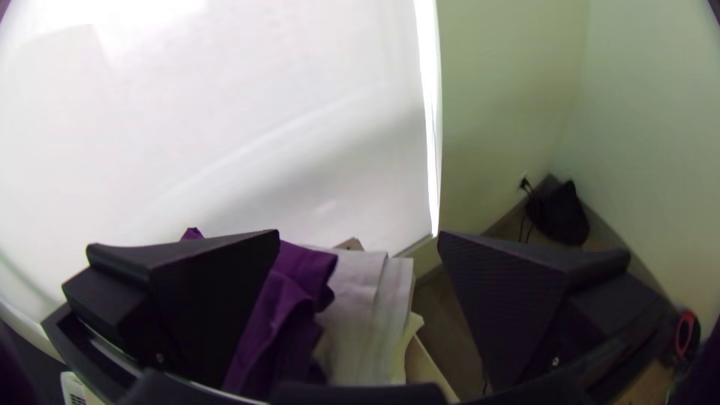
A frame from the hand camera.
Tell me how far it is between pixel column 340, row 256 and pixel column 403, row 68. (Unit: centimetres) ~32.1 cm
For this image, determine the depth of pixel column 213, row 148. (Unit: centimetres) ~34.6 cm
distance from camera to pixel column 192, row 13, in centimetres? ~22.3 cm
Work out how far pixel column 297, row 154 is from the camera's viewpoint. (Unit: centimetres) ~42.4 cm
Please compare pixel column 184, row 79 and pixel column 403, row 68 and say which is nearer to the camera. Pixel column 184, row 79
